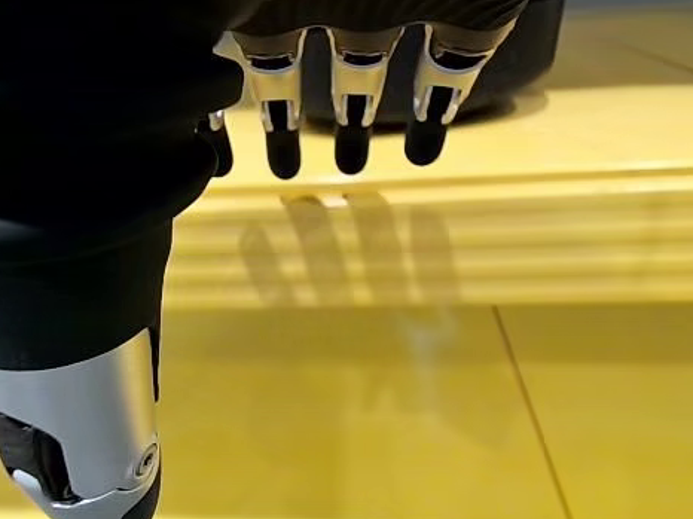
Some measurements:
the point at 625,262 depth (from camera) (centimeters): 17.9
range to the point at 469,177 (centimeters): 17.6
camera depth of the point at 51,397 (centimeters): 6.7
the point at 371,213 camera distance (centimeters): 17.4
the point at 421,125-the point at 6,423 closer to camera: point at 6,423
the point at 539,252 z distance from camera (centimeters): 17.8
real distance the point at 371,213 to the point at 539,252 (centimeters): 6.5
distance between the point at 421,125 and the point at 469,177 (centimeters): 3.7
